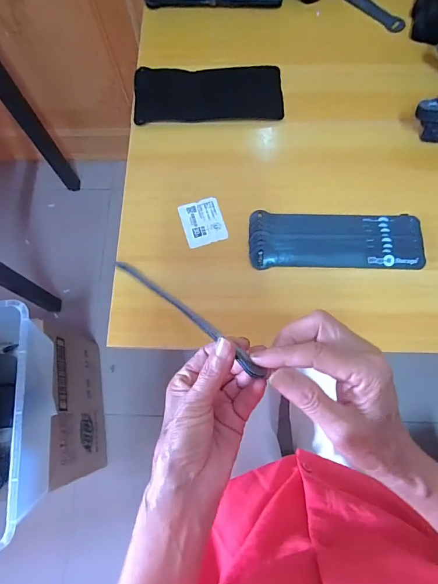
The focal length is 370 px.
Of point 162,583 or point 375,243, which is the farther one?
point 375,243

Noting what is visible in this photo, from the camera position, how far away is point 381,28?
0.53m

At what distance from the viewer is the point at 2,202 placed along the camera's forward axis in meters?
0.90

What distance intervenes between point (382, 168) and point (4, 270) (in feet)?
2.24

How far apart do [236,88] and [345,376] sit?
44.8 centimetres

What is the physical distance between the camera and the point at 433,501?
248 millimetres

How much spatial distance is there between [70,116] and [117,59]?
247mm

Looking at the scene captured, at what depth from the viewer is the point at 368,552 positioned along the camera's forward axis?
29.8 centimetres

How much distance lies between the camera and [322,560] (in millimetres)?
296

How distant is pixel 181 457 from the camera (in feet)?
0.82

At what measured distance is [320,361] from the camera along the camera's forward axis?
243 millimetres

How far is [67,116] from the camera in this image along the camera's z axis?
36.74 inches

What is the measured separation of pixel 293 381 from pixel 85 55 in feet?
2.68

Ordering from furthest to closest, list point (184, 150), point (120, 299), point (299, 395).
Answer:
point (184, 150), point (120, 299), point (299, 395)

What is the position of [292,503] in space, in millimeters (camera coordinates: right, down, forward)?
(72, 206, 365)

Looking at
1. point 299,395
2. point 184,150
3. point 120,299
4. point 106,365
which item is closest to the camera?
point 299,395

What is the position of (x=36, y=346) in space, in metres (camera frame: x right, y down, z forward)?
(-0.271, 0.081, 0.557)

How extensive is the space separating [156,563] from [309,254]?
0.33 m

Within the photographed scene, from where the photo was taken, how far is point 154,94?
542 millimetres

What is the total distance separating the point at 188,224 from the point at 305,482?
31.1 cm

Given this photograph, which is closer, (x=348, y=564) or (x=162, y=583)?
(x=162, y=583)

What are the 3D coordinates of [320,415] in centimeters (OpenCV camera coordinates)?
(6.3, 7.7, 23.5)
